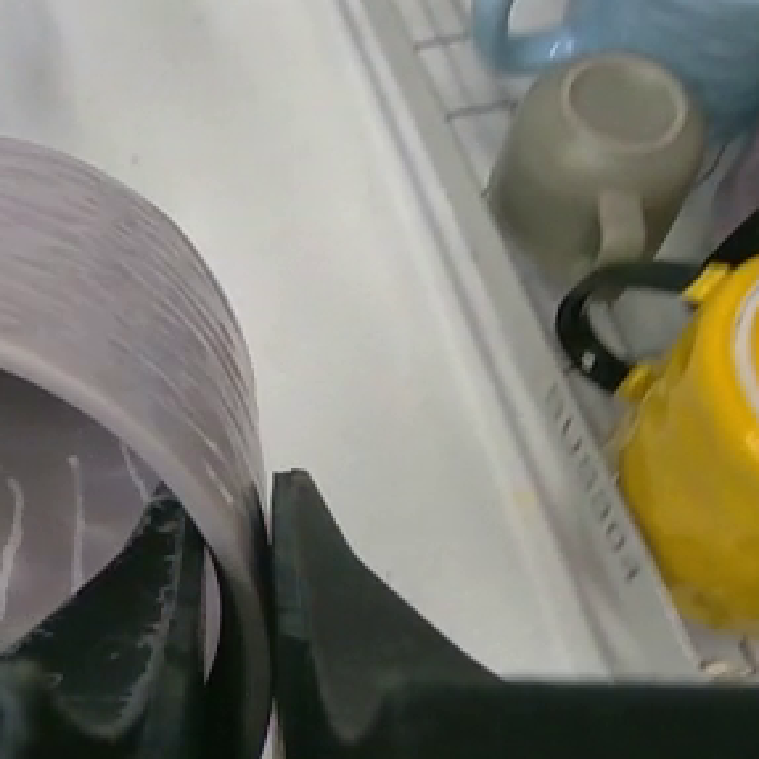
The true width of the cup at pixel column 599, row 165 is 5.9 cm.
